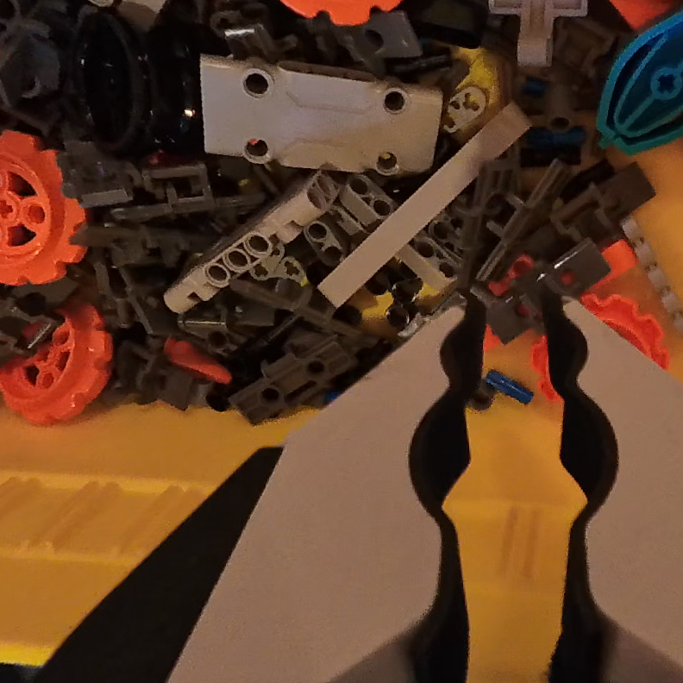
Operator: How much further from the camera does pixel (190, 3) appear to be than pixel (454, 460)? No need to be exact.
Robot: about 8 centimetres
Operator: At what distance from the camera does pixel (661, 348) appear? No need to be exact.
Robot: about 18 centimetres
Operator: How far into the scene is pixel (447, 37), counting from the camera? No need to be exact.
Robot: about 17 centimetres
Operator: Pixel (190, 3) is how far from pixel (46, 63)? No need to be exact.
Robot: about 4 centimetres
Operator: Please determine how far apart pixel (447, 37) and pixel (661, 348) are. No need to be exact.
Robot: about 10 centimetres
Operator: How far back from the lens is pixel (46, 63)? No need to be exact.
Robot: about 20 centimetres
